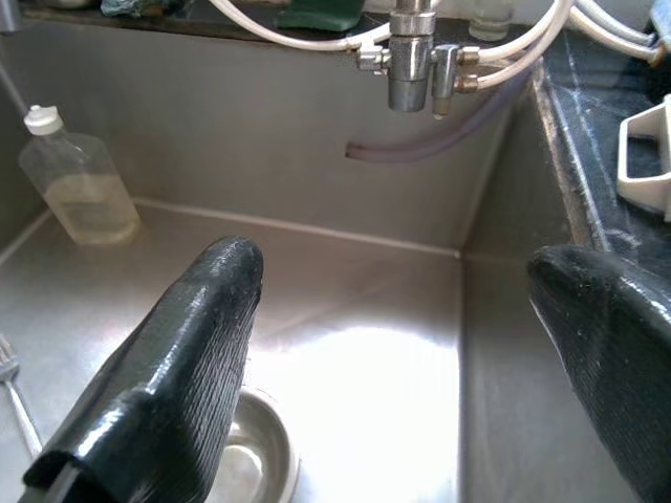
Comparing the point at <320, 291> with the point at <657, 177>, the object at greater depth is the point at <320, 291>.
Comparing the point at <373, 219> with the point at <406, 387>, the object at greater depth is the point at <373, 219>.
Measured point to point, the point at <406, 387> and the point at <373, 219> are eighteen centimetres apart.
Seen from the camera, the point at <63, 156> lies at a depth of forty-one centimetres.
